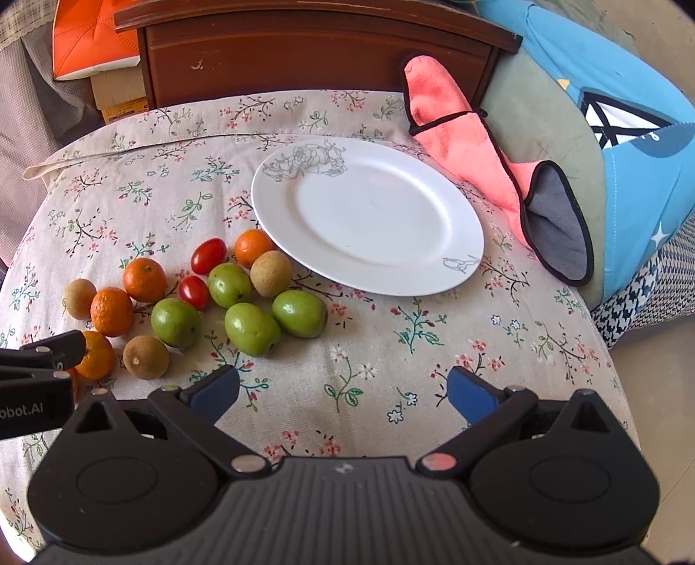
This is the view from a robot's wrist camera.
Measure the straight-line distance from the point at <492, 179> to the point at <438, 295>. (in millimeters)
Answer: 168
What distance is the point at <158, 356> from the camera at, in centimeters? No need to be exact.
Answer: 16
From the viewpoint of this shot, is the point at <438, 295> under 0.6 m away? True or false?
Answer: True.
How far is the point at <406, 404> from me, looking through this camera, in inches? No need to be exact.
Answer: 7
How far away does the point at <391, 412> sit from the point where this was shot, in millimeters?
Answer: 182
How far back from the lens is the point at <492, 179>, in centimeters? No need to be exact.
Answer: 31
